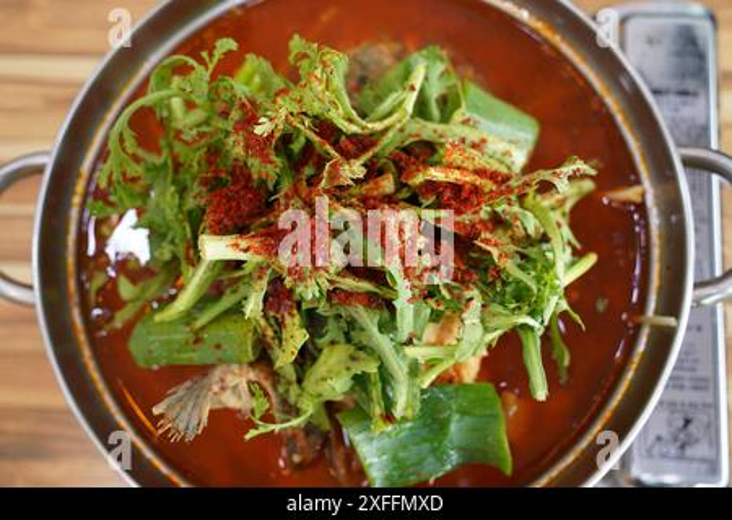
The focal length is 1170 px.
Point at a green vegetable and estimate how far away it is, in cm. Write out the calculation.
Pixel: (433, 437)
Endpoints: (358, 454), (503, 421)
Span in pixels = sqrt((503 - 358)^2 + (454 - 421)^2) = 149 px
True span ≈ 6.3 cm
Distance = focal length * true span / span in pixels = 1170 * 6.3 / 149 = 49.5 cm
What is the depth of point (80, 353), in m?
0.525
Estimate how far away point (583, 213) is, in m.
0.528
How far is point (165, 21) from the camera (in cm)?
52.8
